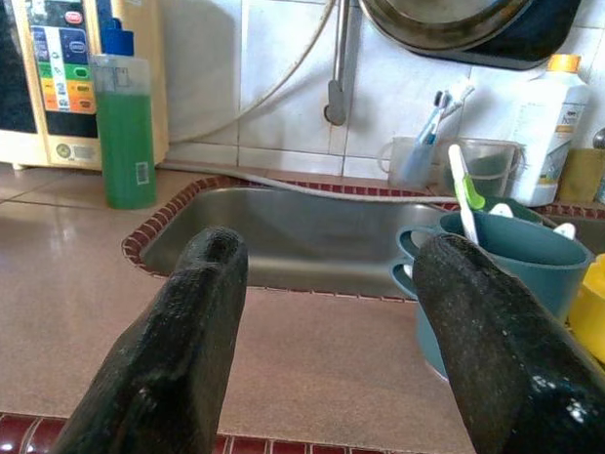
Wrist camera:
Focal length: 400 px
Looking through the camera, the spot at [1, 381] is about 22.6 cm away.
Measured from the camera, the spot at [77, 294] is 30.9 cm away.
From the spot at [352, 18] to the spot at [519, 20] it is 24.7 cm.
